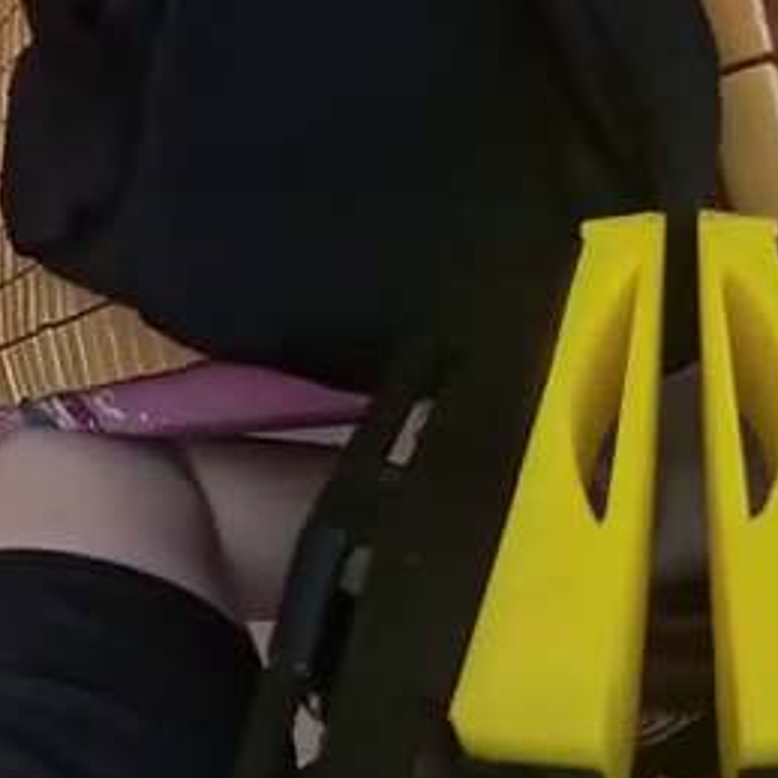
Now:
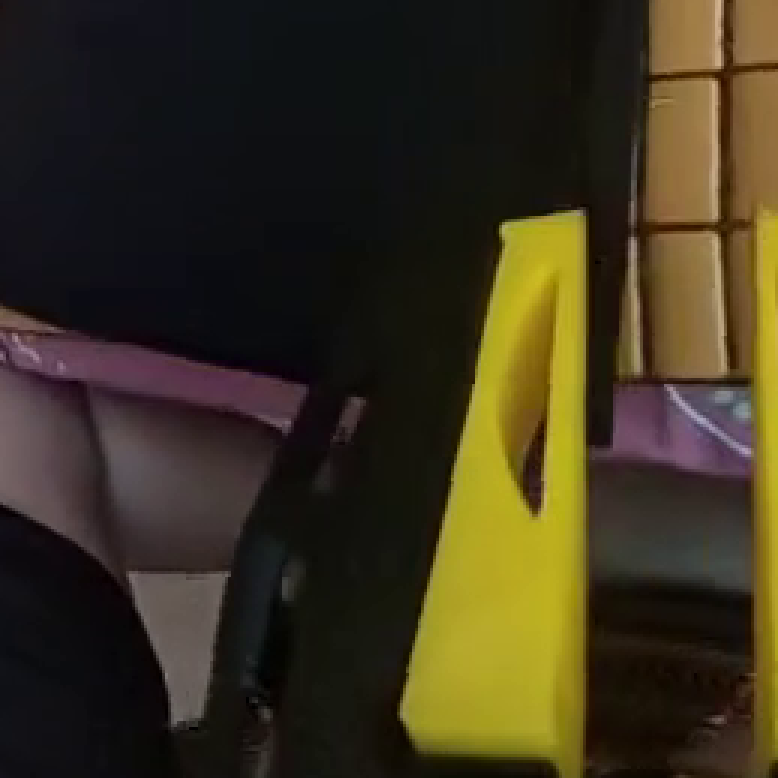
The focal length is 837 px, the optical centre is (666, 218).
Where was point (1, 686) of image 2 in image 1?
[119, 728]
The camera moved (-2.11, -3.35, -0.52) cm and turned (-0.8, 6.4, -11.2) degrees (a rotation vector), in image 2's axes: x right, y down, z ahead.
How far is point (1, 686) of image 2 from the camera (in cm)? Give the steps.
Match in image 1: (119, 728)
Lens distortion: too large to triangulate
Depth by eye ≈ 25.0 cm
